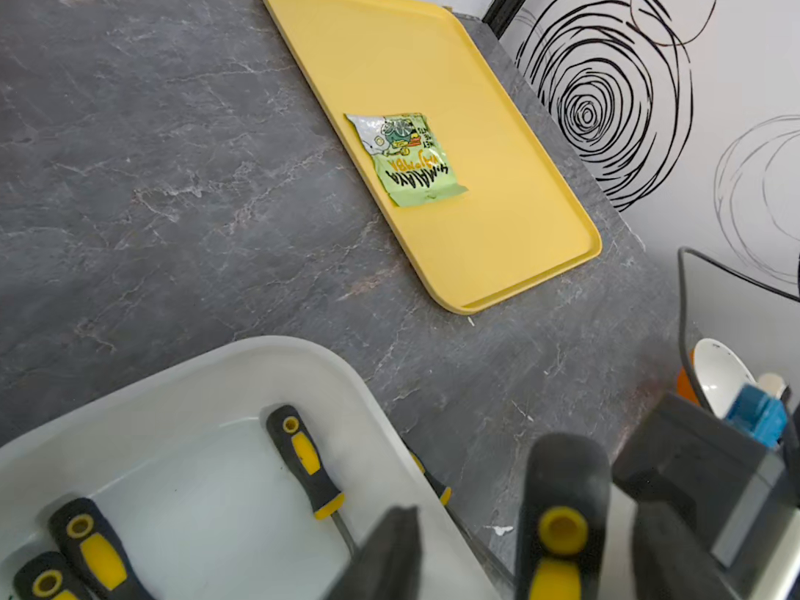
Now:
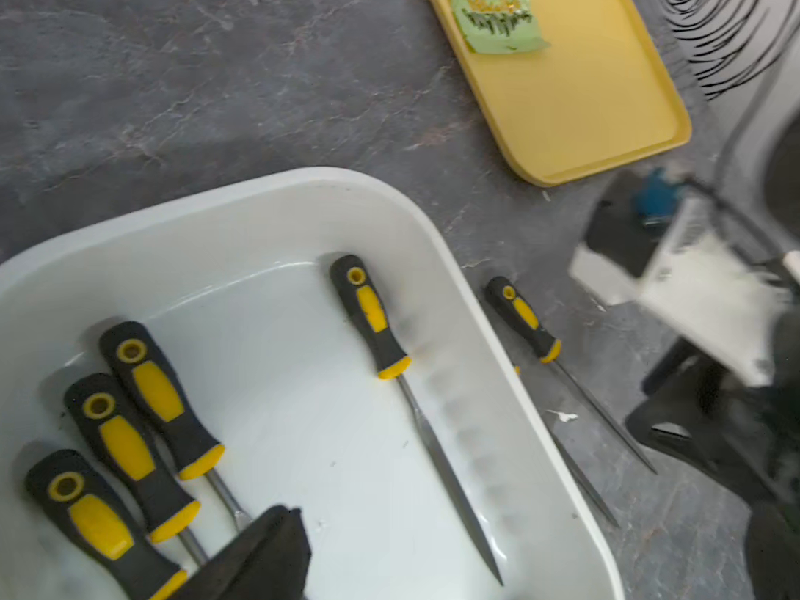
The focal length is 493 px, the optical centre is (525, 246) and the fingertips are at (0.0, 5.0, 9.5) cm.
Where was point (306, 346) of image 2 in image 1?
[246, 495]
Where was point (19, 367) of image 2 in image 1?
out of view
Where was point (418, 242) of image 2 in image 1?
[345, 389]
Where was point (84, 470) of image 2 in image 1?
out of view
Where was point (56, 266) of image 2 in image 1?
[13, 465]
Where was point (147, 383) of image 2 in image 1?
[93, 555]
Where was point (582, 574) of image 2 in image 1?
out of view
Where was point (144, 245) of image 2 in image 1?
[95, 429]
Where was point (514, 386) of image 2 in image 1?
[439, 515]
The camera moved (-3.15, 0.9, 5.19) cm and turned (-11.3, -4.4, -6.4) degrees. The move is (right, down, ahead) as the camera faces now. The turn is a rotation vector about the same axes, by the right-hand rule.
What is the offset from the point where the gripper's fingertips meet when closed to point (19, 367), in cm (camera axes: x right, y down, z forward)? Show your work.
Match in image 1: out of view, so can't triangulate
Depth by eye ≈ 16.7 cm
Right of the camera ≈ -17.2 cm
Down from the camera ≈ 3.9 cm
Offset = (right, down, depth) − fingertips = (-17.2, 3.9, 16.7) − (0.0, 5.0, 9.5) = (-17.2, -1.1, 7.2) cm
Would the fingertips close on that exact spot? no
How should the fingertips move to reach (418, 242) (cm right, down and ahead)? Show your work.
Match in image 1: (345, 389)
Lens distortion: small
Without the rotation = (345, 389) rotated by (11.3, 4.4, 6.4) degrees = (383, 269)
Parallax in x = 383 − 418 = -35 px
Pixels from centre = 383 − 525 = -142 px
Depth = (focal length × move right − pixels from centre × move ahead) / parallax = (493 × (-3.15) − (-142) × 5.19) / (-35) = (-1552.95 − (-736.98)) / (-35) = -815.97 / (-35) = 23.3 cm
Right of the camera = (x − centre x) × depth / focal length = (418 − 525) × 23.3 / 493 = -5.1 cm
Down from the camera = (y − centre y) × depth / focal length = (242 − 246) × 23.3 / 493 = -0.2 cm
Offset = (right, down, depth) − fingertips = (-5.1, -0.2, 23.3) − (0.0, 5.0, 9.5) = (-5.1, -5.2, 13.8) cm
Would the fingertips close on that exact spot? no
